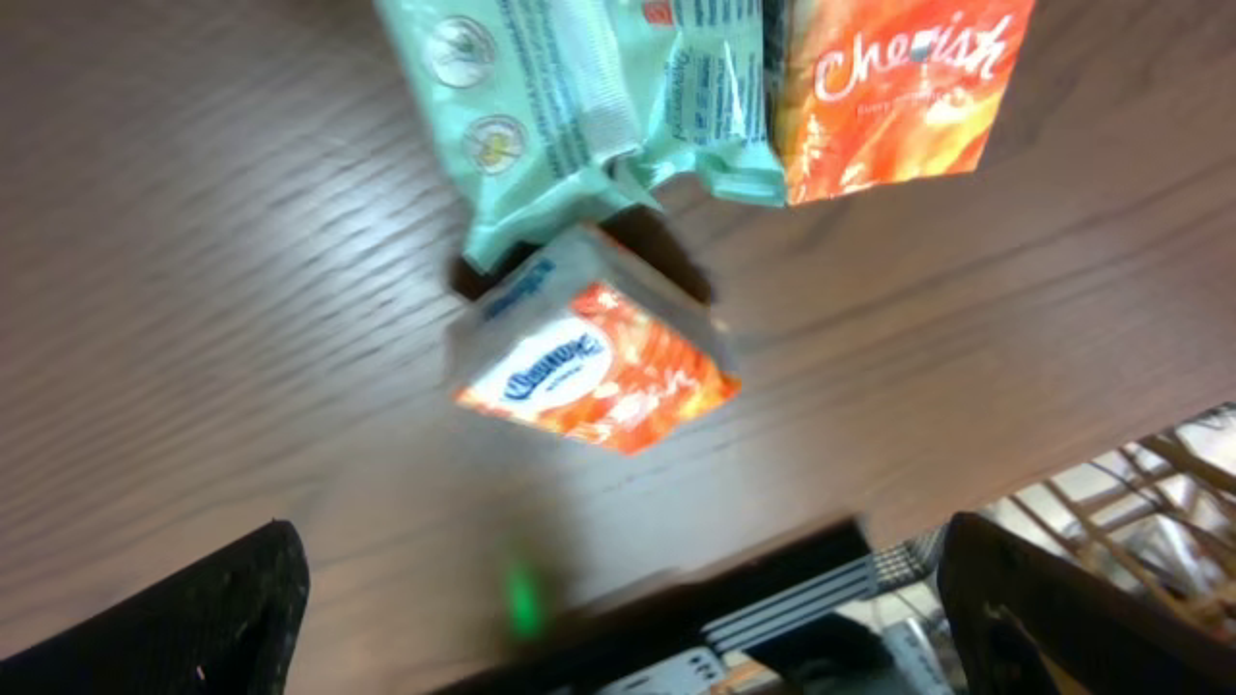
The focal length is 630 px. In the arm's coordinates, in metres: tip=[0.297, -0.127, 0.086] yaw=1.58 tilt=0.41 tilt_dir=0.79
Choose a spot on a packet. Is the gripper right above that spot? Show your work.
Packet: pixel (593, 363)
Where the gripper would land: (524, 299)
Error right in the image ≈ 0.014 m
Error up in the image ≈ -0.016 m
Image right, in the arm's axes = (cos(yaw), sin(yaw)) = (cos(1.58), sin(1.58)) = (-0.009, 1.000)
Image up, in the arm's axes = (-sin(yaw), cos(yaw)) = (-1.000, -0.009)
Move = error right × image right + error up × image up = 0.014 × (-0.009, 1.000) + (-0.016) × (-1.000, -0.009) = (0.016, 0.014) m
Goal = tip + move = (0.297, -0.127) + (0.016, 0.014) = (0.313, -0.113) m
Distance to move = √(0.016² + 0.014²) = 0.021 m
Lined up (within 0.02 m)? 0.021 ≥ 0.02, so no
